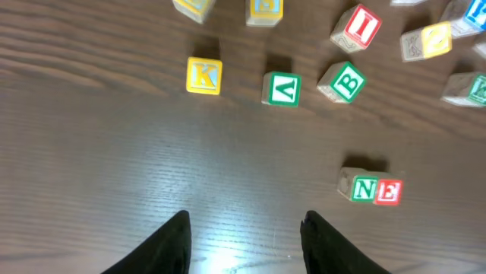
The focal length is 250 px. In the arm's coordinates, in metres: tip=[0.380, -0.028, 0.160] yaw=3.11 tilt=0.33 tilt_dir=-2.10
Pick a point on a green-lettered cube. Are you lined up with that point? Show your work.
Green-lettered cube: pixel (281, 91)
Where the gripper would land: (217, 141)
Gap right in the image ≈ 0.059 m
Gap up in the image ≈ 0.053 m
Image right, in the arm's axes = (cos(yaw), sin(yaw)) = (cos(3.11), sin(3.11)) = (-1.000, 0.032)
Image up, in the arm's axes = (-sin(yaw), cos(yaw)) = (-0.032, -1.000)
Move = gap right × image right + gap up × image up = 0.059 × (-1.000, 0.032) + 0.053 × (-0.032, -1.000) = (-0.061, -0.051) m
Goal = tip + move = (0.380, -0.028) + (-0.061, -0.051) = (0.319, -0.079) m
Distance to move = √((-0.061)² + (-0.051)²) = 0.080 m
Lined up (within 0.02 m)? 0.080 ≥ 0.02, so no
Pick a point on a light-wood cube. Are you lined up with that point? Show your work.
Light-wood cube: pixel (465, 91)
Where the gripper would land: (217, 141)
Gap right in the image ≈ 0.269 m
Gap up in the image ≈ 0.057 m
Image right, in the arm's axes = (cos(yaw), sin(yaw)) = (cos(3.11), sin(3.11)) = (-1.000, 0.032)
Image up, in the arm's axes = (-sin(yaw), cos(yaw)) = (-0.032, -1.000)
Move = gap right × image right + gap up × image up = 0.269 × (-1.000, 0.032) + 0.057 × (-0.032, -1.000) = (-0.271, -0.048) m
Goal = tip + move = (0.380, -0.028) + (-0.271, -0.048) = (0.109, -0.076) m
Distance to move = √((-0.271)² + (-0.048)²) = 0.275 m
Lined up (within 0.02 m)? 0.275 ≥ 0.02, so no
